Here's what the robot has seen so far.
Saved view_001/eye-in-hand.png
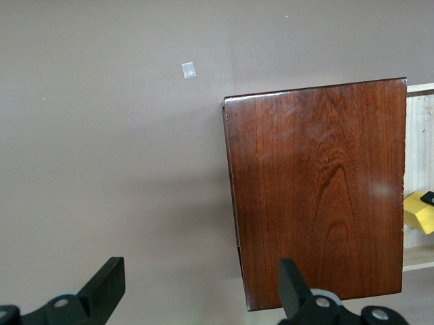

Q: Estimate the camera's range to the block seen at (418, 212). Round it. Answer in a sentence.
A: In camera coordinates, the block seen at (418, 212) has a depth of 0.45 m.
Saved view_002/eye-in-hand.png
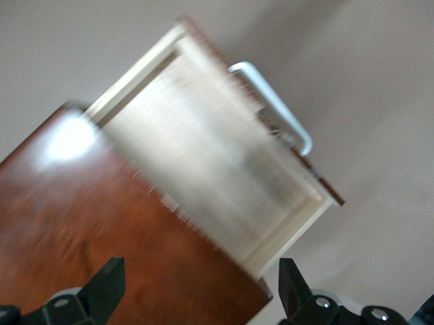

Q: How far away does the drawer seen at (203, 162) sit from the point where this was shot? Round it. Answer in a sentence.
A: The camera is separated from the drawer seen at (203, 162) by 0.39 m.
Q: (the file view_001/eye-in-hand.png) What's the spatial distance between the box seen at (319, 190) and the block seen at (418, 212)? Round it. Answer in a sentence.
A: The distance separating the box seen at (319, 190) and the block seen at (418, 212) is roughly 0.21 m.
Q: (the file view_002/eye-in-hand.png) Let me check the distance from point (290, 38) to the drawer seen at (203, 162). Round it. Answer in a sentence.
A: As the crow flies, point (290, 38) to the drawer seen at (203, 162) is 0.30 m.
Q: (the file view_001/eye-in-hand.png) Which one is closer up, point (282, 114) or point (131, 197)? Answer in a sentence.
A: Checking point (282, 114) against point (131, 197), the one with less depth is point (282, 114).
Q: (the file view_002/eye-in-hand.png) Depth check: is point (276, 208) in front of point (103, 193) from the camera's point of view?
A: no
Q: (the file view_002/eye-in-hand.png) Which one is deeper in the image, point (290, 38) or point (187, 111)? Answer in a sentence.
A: For point (187, 111) versus point (290, 38), the deeper object is point (290, 38).
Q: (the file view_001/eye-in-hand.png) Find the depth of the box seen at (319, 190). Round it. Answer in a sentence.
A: The image puts the box seen at (319, 190) at a depth of 0.39 m.
